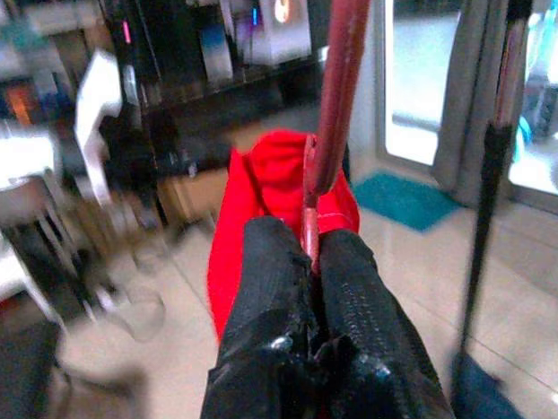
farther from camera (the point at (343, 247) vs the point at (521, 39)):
The point at (521, 39)
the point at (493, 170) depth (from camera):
49.2 cm
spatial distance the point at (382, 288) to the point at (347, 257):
1.0 cm
